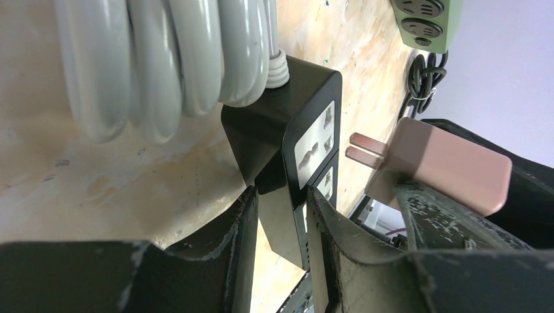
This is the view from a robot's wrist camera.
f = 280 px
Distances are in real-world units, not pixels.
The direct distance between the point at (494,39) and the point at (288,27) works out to 0.528 meters.
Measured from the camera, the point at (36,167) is 0.069 meters away.
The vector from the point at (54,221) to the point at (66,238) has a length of 0.008 meters.
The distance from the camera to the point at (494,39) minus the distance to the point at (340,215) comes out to 0.381 meters.
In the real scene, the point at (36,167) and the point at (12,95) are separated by 0.018 meters, point to point.
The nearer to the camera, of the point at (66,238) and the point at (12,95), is the point at (12,95).
